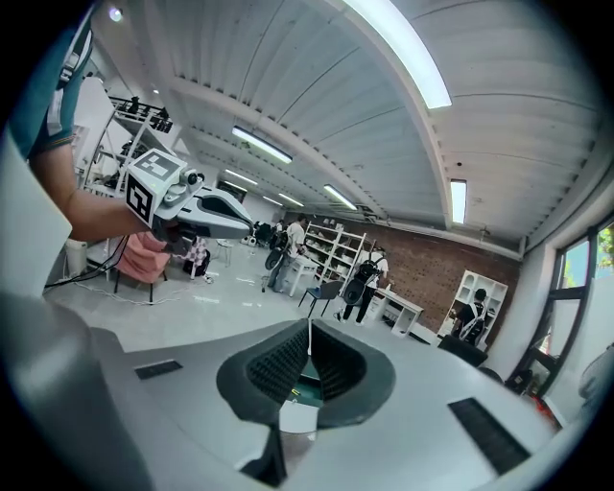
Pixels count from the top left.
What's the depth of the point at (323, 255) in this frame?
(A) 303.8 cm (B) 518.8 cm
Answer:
(B) 518.8 cm
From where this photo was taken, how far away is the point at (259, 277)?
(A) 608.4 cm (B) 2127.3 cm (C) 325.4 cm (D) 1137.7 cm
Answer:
(C) 325.4 cm
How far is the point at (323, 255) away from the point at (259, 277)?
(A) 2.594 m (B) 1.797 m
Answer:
(A) 2.594 m
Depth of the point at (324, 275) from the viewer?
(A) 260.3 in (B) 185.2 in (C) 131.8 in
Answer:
(B) 185.2 in
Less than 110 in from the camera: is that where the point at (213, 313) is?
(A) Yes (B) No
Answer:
(A) Yes
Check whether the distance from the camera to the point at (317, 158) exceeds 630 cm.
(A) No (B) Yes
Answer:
(A) No
